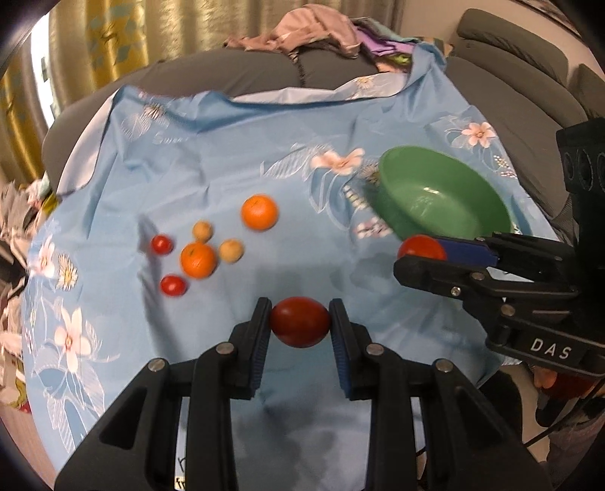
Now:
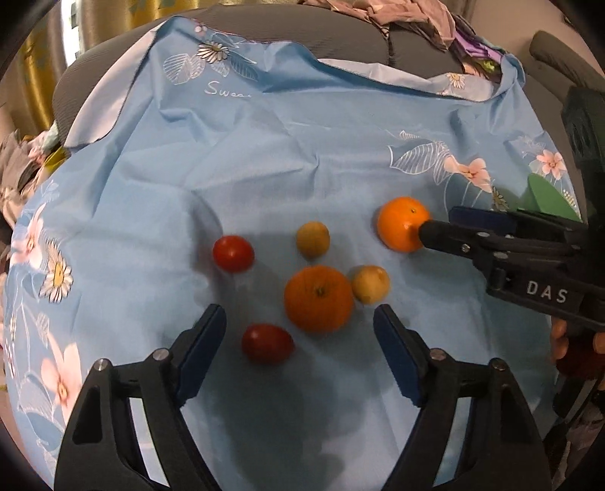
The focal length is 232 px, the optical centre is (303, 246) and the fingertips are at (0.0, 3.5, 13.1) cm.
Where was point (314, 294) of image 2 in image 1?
[188, 254]
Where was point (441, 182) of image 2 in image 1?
[308, 177]
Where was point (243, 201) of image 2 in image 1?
[169, 215]
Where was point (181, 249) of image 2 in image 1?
[135, 244]
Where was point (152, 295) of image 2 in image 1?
[122, 270]
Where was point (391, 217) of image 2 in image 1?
[243, 209]
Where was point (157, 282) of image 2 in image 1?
[124, 263]
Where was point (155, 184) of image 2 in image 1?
[122, 213]
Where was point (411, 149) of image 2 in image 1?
[282, 159]
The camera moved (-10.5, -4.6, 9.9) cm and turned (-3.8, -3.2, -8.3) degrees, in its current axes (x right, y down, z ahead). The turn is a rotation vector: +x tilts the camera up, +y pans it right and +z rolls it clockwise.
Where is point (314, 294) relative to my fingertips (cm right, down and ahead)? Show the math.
Same point in image 1: (188, 254)
Lens distortion: too large to triangulate
Depth ≈ 11.5 cm
Right of the camera = (x − centre x) × depth ÷ focal length = (314 − 303) × 11.5 ÷ 232 = 0.5 cm
Down from the camera = (y − centre y) × depth ÷ focal length = (294 − 246) × 11.5 ÷ 232 = 2.4 cm
Offset = (right, down, depth) − fingertips = (0.5, 2.4, 11.5) − (0.0, 3.5, 13.1) = (0.5, -1.1, -1.6) cm
Between the fingers? maybe
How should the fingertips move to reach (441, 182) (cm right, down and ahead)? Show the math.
Same point in image 1: (308, 177)
Lens distortion: too large to triangulate
Depth ≈ 20.5 cm
Right of the camera ≈ 14.5 cm
Down from the camera ≈ -6.8 cm
Offset = (right, down, depth) − fingertips = (14.5, -6.8, 20.5) − (0.0, 3.5, 13.1) = (14.5, -10.3, 7.4) cm
Between the fingers? no
